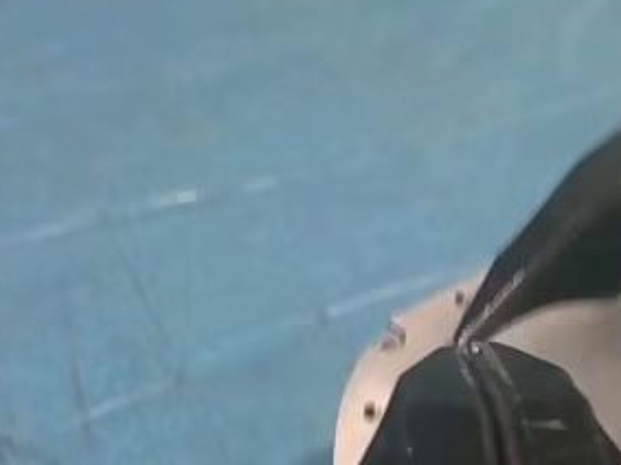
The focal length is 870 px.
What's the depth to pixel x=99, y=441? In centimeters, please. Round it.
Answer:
About 19 centimeters.
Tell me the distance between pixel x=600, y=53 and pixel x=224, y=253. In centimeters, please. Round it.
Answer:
About 17 centimeters.
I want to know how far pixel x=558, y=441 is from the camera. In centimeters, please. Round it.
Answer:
About 7 centimeters.
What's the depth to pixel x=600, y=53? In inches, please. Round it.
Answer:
About 13 inches.
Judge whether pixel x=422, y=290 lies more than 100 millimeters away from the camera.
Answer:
Yep.
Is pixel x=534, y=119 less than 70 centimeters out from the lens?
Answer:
Yep.
